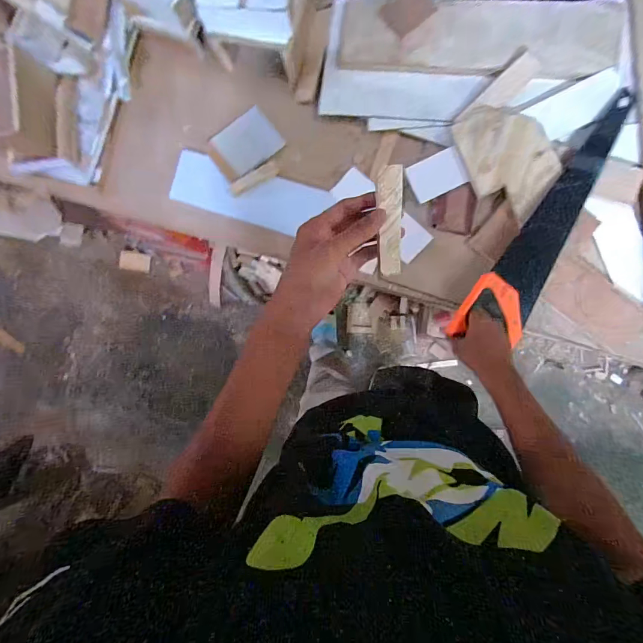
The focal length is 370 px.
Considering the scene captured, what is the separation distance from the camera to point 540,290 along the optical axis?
0.63 metres

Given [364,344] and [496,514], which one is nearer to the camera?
[496,514]

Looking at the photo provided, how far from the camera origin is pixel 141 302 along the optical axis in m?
1.60

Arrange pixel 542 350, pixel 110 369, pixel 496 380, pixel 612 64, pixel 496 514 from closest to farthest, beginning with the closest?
pixel 496 514 → pixel 496 380 → pixel 612 64 → pixel 542 350 → pixel 110 369

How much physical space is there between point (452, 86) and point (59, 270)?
66.64 inches

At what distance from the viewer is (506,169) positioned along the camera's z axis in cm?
63.3

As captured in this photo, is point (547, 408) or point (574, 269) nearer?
point (574, 269)

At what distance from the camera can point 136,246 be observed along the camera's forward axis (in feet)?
5.21

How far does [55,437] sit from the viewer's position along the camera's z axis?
1640 mm

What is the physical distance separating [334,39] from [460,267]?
486mm

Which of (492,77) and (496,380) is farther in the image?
(492,77)

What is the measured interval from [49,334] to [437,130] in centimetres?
180.4

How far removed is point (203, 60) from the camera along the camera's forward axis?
713 mm

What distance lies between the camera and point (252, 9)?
1.977 feet

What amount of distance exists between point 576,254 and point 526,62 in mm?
339

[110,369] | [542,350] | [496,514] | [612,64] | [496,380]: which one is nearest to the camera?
[496,514]

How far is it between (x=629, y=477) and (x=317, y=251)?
1.68 metres

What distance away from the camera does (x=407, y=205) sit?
68.6 centimetres

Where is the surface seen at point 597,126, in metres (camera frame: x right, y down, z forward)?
(0.464, -0.327, 0.620)

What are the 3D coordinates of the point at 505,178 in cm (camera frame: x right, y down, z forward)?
(31.7, -24.6, 63.6)

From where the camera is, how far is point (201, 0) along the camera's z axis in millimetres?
593

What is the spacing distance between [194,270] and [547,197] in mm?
1348

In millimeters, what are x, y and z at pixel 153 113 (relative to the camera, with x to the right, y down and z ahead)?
(-338, -420, 745)
